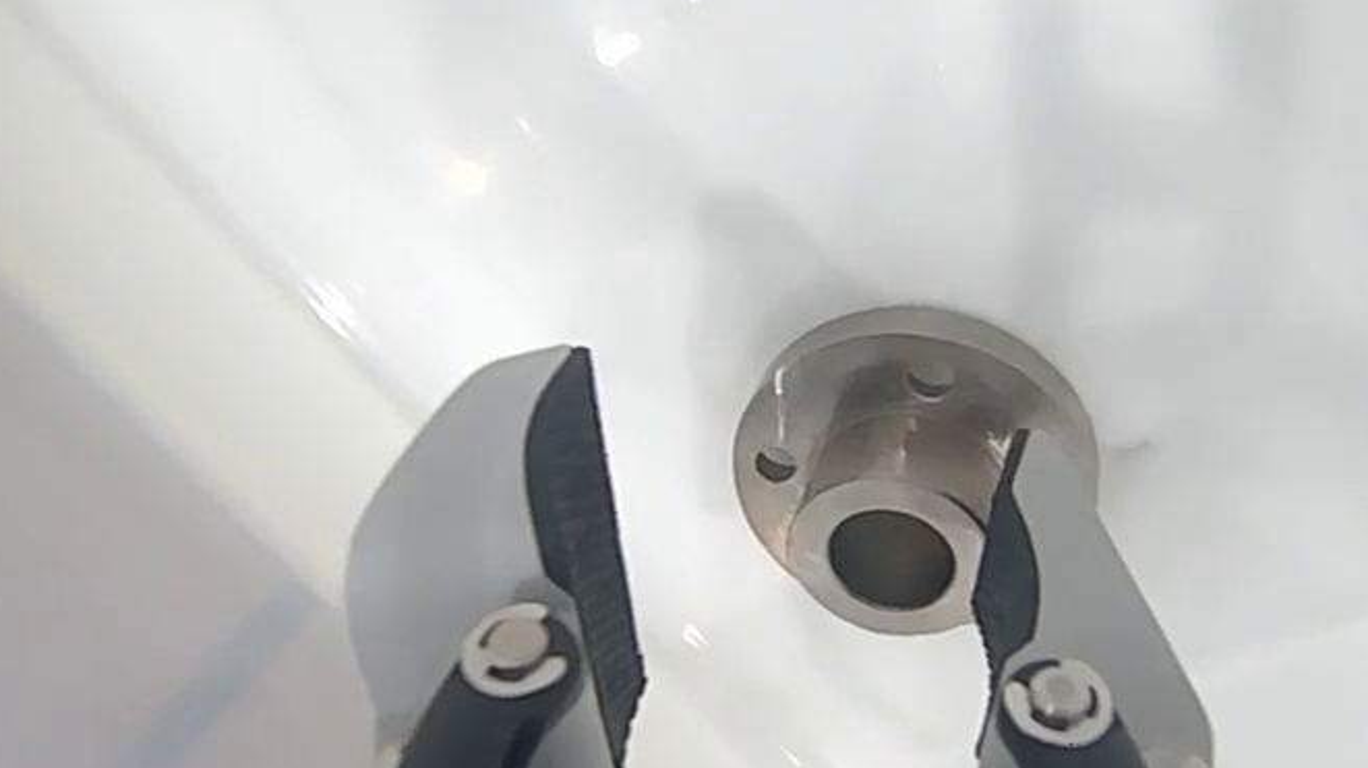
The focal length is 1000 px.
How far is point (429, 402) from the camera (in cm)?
17.6
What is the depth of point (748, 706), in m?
0.200
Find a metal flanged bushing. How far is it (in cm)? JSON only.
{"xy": [872, 441], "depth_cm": 13.5}
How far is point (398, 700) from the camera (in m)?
0.090
